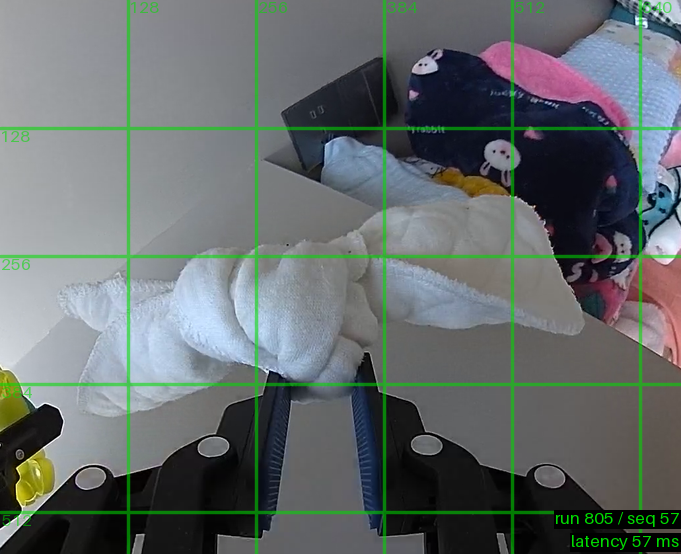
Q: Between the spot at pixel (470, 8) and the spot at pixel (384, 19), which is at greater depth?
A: spot at pixel (470, 8)
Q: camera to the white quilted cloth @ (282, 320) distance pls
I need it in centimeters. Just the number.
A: 9.7
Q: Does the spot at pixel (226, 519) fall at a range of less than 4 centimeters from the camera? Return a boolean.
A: False
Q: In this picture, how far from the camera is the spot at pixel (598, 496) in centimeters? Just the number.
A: 15.2
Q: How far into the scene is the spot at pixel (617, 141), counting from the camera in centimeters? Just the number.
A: 34.2
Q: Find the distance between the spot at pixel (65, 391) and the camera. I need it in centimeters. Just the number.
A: 29.0
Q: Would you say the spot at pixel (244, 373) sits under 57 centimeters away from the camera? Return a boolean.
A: True
